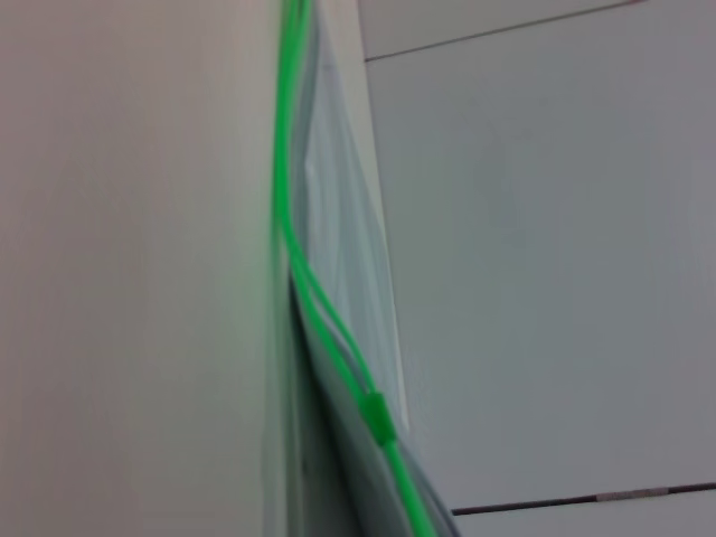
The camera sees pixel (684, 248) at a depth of 47.5 centimetres.
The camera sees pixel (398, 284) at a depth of 49.6 centimetres.
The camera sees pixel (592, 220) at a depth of 49.4 centimetres.
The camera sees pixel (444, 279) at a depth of 49.3 centimetres.
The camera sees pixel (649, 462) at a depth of 43.0 centimetres.
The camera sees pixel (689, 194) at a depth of 49.0 centimetres.
